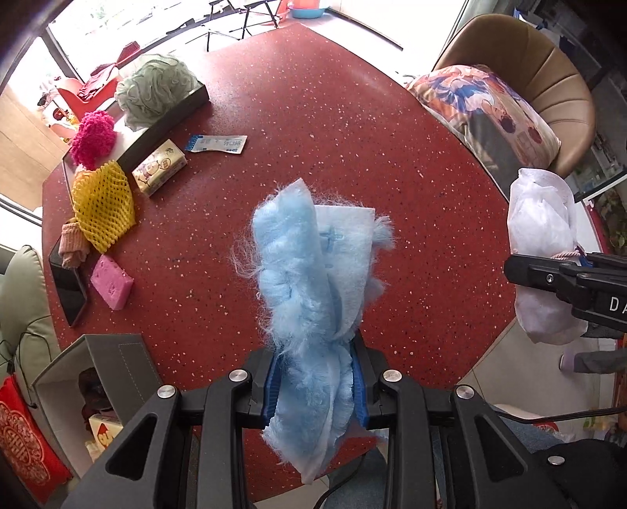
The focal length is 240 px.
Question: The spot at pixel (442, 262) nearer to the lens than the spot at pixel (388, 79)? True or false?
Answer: True.

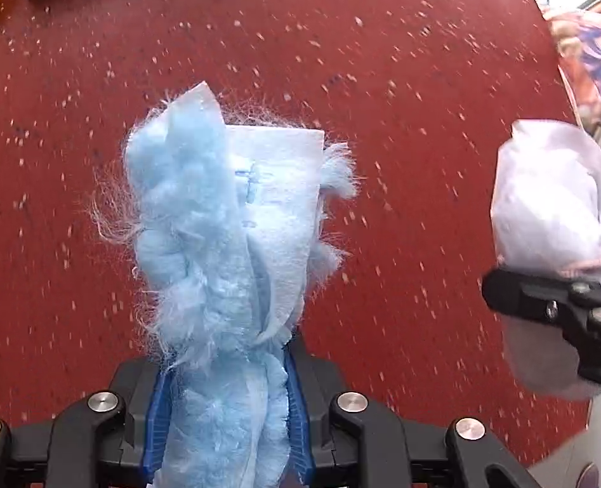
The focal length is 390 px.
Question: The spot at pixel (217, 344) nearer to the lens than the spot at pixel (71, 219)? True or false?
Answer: True.

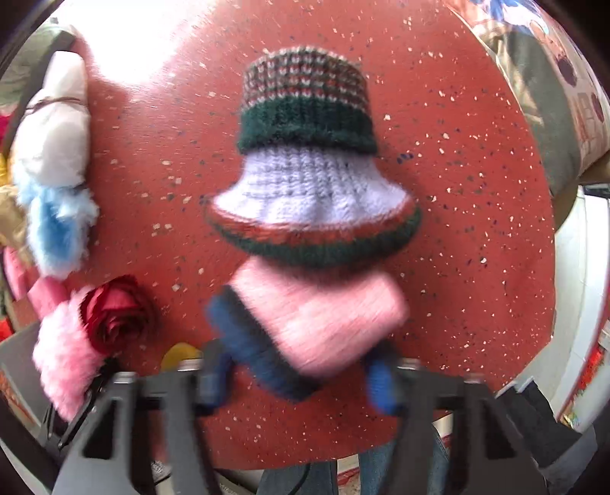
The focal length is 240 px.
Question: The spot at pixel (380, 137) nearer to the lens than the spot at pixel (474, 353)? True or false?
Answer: True.

